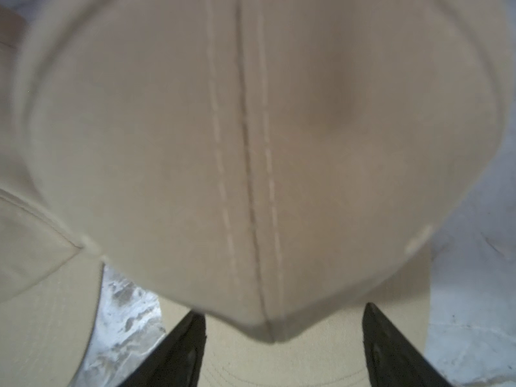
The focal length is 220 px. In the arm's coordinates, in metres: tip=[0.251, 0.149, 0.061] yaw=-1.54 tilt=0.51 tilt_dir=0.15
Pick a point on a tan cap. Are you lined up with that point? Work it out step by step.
Tan cap: pixel (41, 276)
Spot straight below the gripper: (290, 277)
Offset right in the image ≈ -0.173 m
Offset up in the image ≈ -0.003 m
Image right, in the arm's axes = (cos(yaw), sin(yaw)) = (cos(-1.54), sin(-1.54)) = (0.031, -1.000)
Image up, in the arm's axes = (-sin(yaw), cos(yaw)) = (1.000, 0.031)
Move = offset right × image right + offset up × image up = -0.173 × (0.031, -1.000) + (-0.003) × (1.000, 0.031) = (-0.008, 0.173) m
Goal = tip + move = (0.251, 0.149) + (-0.008, 0.173) = (0.243, 0.322) m
Distance to move = √((-0.008)² + 0.173²) = 0.173 m
Lined up (within 0.02 m)? 0.173 ≥ 0.02, so no
